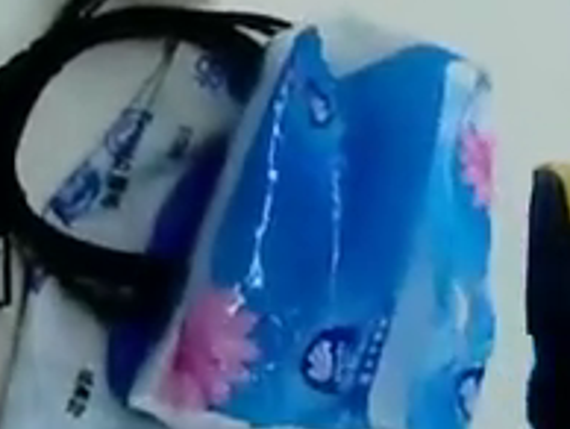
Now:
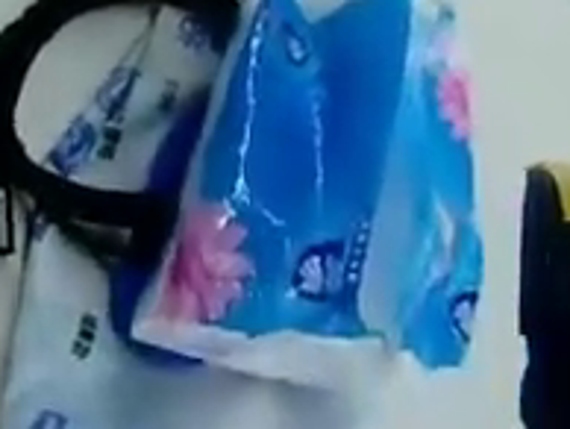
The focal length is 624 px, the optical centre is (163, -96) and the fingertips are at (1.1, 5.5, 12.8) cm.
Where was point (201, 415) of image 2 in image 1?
out of view
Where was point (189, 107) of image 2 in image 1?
[201, 157]
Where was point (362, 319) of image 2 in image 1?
[370, 418]
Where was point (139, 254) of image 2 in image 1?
[140, 314]
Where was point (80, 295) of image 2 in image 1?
[78, 351]
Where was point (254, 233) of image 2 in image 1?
[265, 321]
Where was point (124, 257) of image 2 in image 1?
[125, 316]
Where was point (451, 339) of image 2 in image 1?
[453, 418]
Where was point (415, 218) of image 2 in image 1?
[434, 307]
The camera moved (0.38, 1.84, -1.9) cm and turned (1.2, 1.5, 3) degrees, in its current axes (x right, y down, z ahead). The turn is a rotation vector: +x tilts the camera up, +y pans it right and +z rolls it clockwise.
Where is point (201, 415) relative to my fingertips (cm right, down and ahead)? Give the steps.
In image 1: out of view, so can't triangulate
Depth ≈ 13.9 cm
Right of the camera ≈ 1.1 cm
Down from the camera ≈ 15.2 cm
Offset = (right, down, depth) - fingertips = (1.1, 15.2, 13.9) - (1.1, 5.5, 12.8) = (0.0, 9.7, 1.1) cm
Between the fingers? no
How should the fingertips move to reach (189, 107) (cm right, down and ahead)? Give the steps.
In image 1: (201, 157)
Lens distortion: too large to triangulate
Depth ≈ 24.0 cm
Right of the camera ≈ 1.0 cm
Down from the camera ≈ 8.1 cm
Offset = (right, down, depth) - fingertips = (1.0, 8.1, 24.0) - (1.1, 5.5, 12.8) = (-0.1, 2.6, 11.2) cm
Between the fingers? no
